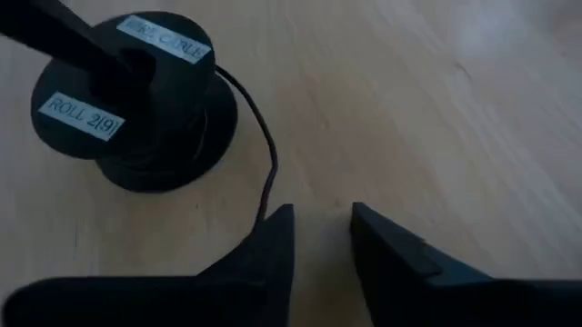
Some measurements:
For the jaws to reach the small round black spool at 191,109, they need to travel 41 mm left, 40 mm up and 7 mm back.
